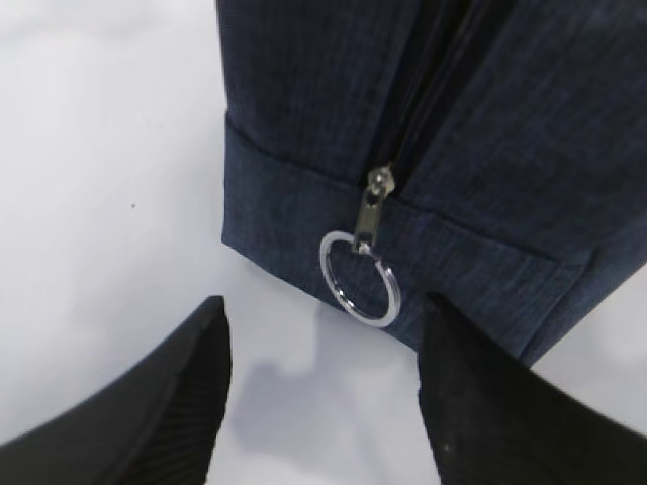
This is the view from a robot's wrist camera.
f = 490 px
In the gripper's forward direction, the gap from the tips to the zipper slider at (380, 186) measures 0.9 centimetres.
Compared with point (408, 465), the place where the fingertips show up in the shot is higher.
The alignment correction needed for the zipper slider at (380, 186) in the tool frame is 1.4 centimetres right and 3.3 centimetres up.
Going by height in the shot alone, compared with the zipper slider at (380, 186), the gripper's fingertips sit lower.
